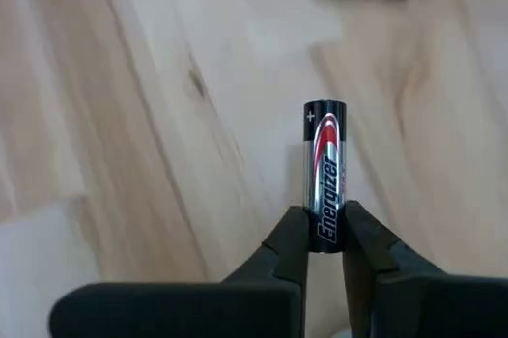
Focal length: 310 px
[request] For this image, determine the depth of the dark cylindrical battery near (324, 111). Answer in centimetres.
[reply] 10.1 centimetres, roughly.
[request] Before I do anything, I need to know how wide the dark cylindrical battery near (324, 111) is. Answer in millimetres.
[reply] Somewhere near 13 millimetres.
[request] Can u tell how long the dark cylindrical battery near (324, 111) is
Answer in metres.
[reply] around 0.048 metres
